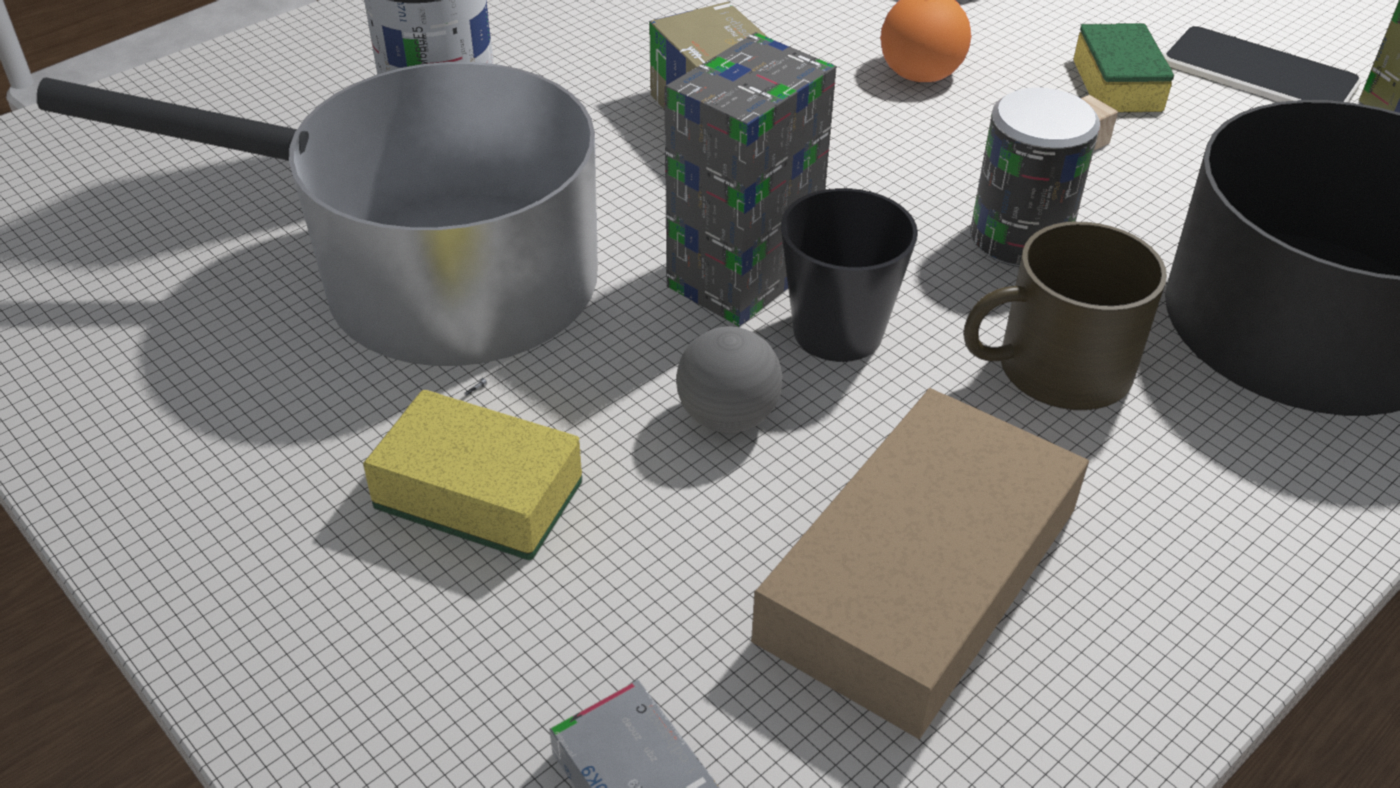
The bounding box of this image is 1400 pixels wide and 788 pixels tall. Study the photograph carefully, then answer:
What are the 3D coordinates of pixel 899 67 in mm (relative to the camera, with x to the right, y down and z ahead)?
(170, -278, 1139)

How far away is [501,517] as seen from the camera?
758 millimetres

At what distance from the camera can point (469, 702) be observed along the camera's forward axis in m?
0.71

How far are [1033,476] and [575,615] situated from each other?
27.2 cm

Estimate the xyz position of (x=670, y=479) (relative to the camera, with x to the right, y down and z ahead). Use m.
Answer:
(-0.018, 0.053, 0.824)

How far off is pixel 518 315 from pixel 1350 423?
54.5 cm

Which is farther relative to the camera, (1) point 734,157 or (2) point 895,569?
(1) point 734,157

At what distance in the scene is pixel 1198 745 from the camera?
69.3cm

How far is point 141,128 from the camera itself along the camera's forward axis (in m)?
0.89

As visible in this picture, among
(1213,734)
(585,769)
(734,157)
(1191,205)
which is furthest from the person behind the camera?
(1191,205)

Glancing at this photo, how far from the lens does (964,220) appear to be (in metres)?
1.02

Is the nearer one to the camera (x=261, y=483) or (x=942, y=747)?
(x=942, y=747)

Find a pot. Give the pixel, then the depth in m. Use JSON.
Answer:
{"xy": [422, 176], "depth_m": 1.010}

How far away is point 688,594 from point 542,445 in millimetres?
123

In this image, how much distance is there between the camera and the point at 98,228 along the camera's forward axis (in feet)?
3.29

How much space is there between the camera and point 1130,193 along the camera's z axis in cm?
104.7

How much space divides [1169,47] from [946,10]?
0.753 ft

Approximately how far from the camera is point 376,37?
3.194 feet
